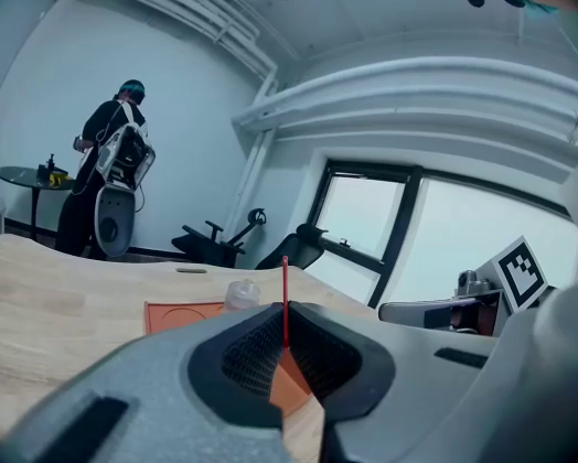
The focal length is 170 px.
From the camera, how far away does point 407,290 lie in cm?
116.3

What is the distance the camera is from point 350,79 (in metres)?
0.804

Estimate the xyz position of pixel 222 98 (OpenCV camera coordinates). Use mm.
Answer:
(-822, -1662, 1636)

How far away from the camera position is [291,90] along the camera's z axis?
1.116 metres

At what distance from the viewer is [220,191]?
6.676 ft

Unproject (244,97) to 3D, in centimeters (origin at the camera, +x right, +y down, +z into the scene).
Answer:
(-58.8, -181.1, 181.7)

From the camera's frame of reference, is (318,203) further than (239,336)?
Yes

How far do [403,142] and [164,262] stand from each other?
1.612 meters

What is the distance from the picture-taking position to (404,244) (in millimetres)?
1184

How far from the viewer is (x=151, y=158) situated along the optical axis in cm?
84.1

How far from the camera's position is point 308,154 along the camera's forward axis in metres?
1.612

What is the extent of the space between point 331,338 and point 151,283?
1.706 feet

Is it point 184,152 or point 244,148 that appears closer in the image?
point 184,152

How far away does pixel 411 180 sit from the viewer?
1.153 m

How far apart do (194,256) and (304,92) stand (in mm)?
1670

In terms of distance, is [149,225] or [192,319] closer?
[192,319]

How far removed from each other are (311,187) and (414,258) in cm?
113.9
